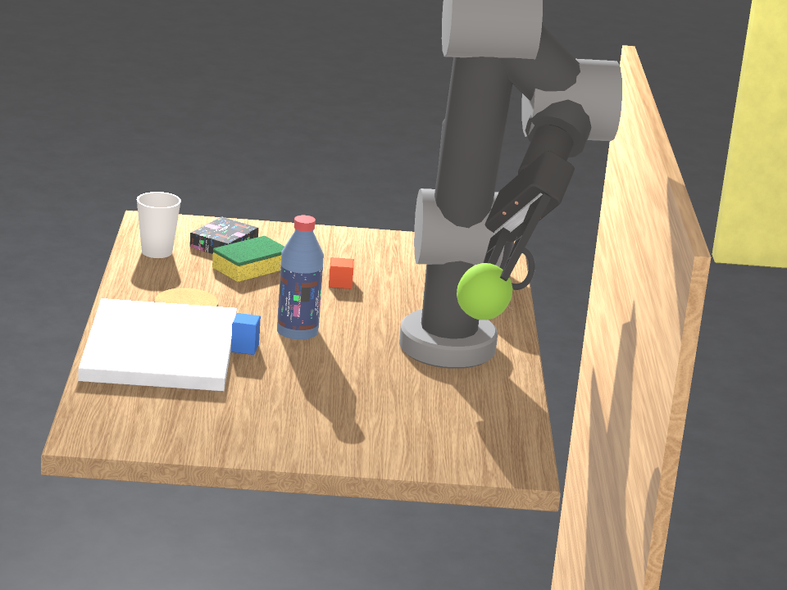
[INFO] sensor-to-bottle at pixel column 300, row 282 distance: 285 cm.
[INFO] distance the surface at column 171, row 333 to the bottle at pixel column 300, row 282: 20 cm.
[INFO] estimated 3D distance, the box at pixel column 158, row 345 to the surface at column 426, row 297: 39 cm.
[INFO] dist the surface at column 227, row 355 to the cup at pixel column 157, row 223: 39 cm.
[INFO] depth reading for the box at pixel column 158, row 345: 279 cm.
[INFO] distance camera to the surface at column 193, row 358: 276 cm.
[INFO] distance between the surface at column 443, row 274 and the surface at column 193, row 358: 37 cm.
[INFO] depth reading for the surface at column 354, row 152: 566 cm.
